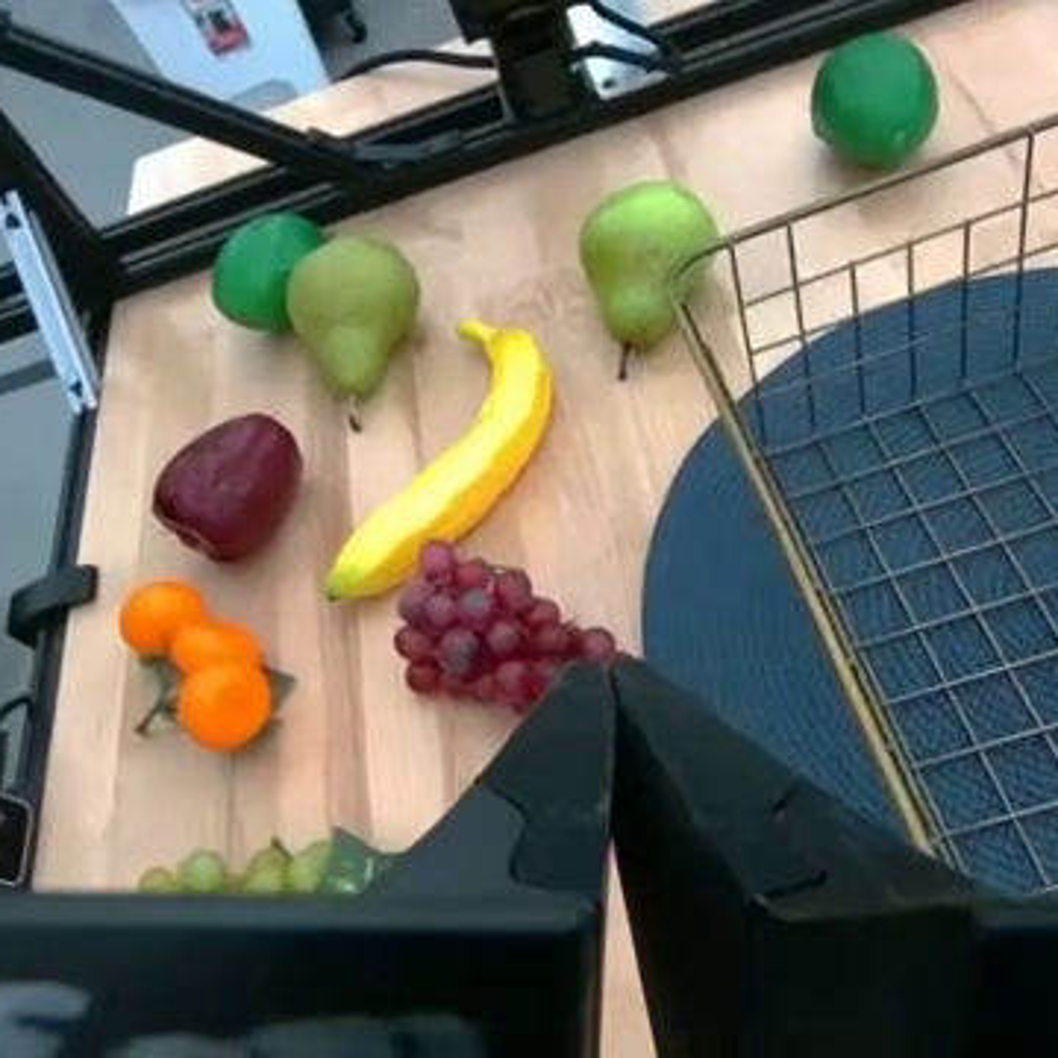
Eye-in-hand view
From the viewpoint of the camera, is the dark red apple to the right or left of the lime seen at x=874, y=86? left
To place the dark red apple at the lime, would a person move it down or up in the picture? up
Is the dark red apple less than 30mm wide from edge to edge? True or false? False
